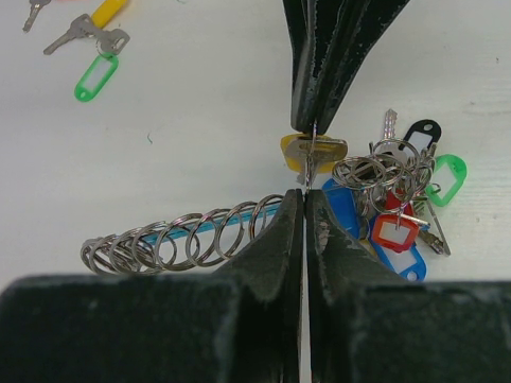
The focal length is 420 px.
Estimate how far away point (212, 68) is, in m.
0.333
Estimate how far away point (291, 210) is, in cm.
11.8
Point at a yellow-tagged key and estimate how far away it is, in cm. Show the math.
Position in the image: (315, 153)
Endpoints: (284, 159), (344, 159)
Size in the image = 344 - 284 = 60 px
Actual size ≈ 2.4 cm
Depth = focal length · actual size / size in the image = 420 · 2.4 / 60 = 16.8 cm
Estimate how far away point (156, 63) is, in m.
0.346
